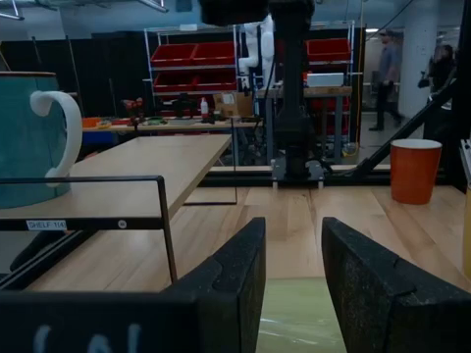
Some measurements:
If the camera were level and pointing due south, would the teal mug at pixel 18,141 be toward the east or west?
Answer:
east
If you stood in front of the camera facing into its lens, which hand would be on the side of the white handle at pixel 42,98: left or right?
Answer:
right
